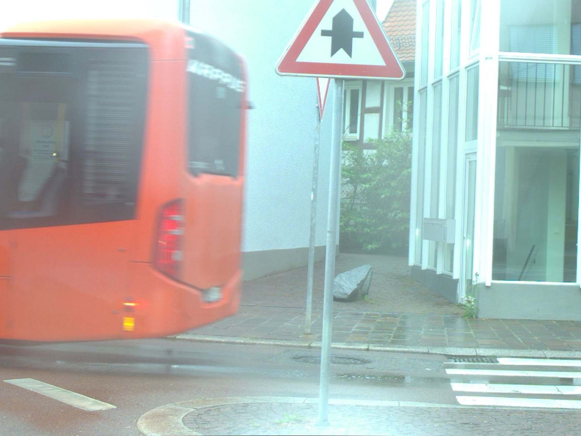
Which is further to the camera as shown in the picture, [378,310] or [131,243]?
[378,310]

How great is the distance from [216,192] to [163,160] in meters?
0.55

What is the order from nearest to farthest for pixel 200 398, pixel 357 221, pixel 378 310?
pixel 200 398, pixel 378 310, pixel 357 221

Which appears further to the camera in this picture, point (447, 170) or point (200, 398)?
point (447, 170)

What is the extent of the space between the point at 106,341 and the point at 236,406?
1780mm

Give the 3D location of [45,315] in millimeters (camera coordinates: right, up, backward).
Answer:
(-2048, -811, -10394)

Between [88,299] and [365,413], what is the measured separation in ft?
9.40

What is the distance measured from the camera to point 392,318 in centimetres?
1637

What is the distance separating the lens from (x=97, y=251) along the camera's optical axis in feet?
33.8

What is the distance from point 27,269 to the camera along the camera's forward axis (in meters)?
10.4

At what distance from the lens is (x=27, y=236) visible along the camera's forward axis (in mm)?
10385

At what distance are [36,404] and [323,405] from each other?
241 centimetres

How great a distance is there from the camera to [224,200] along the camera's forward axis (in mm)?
10310

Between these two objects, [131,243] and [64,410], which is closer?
[64,410]

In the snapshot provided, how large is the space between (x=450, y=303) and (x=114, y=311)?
8.55 metres

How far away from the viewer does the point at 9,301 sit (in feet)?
34.4

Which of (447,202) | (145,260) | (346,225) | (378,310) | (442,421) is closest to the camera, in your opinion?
(442,421)

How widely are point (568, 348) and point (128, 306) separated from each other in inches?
226

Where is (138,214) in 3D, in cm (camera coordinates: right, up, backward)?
(-125, 3, -1023)

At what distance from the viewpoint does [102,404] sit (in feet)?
34.0

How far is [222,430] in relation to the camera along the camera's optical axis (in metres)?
8.04

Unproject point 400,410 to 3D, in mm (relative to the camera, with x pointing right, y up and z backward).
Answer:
(779, -1354, -8852)

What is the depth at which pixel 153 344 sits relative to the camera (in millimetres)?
10191
